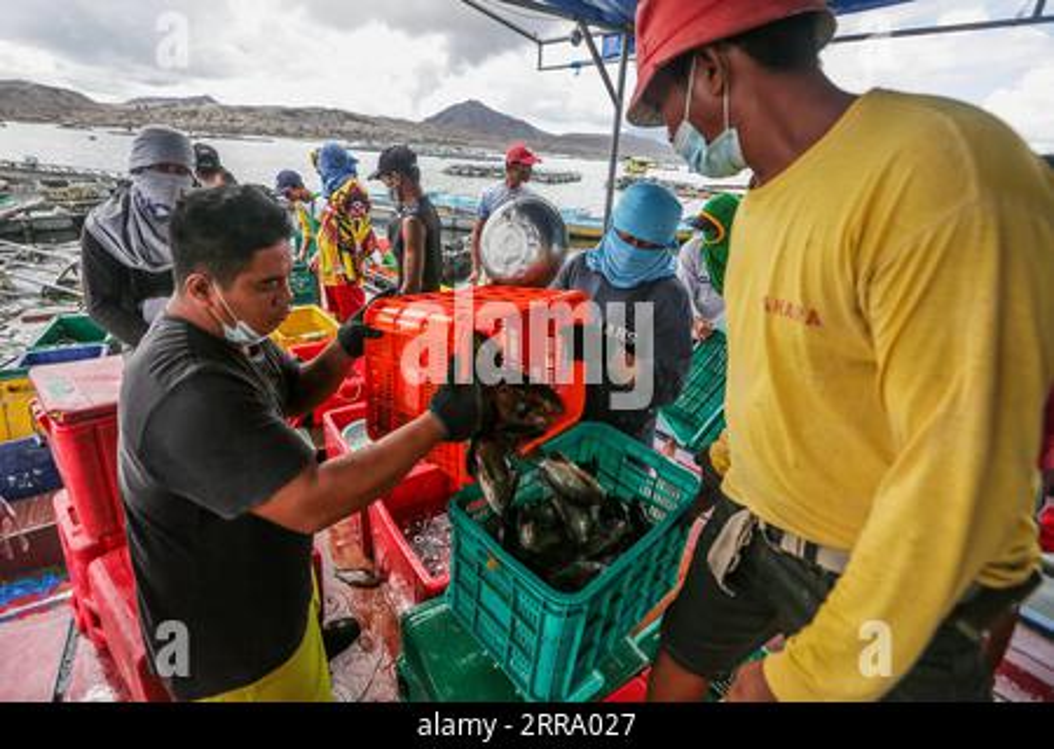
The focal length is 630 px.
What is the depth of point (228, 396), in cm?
103.1
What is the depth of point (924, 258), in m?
0.729
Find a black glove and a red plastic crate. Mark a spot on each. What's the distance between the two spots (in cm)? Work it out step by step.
Black glove: pixel (460, 408), depth ≈ 117.2 cm
Red plastic crate: pixel (453, 335), depth ≈ 125.4 cm
Gap in the image plane ≈ 14.3 cm
Depth gap = 125.4 − 117.2 = 8.2 cm
Total distance = √(gap in the image plane² + depth gap²) = √(14.3² + 8.2²) = 16.5 cm
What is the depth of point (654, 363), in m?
1.860
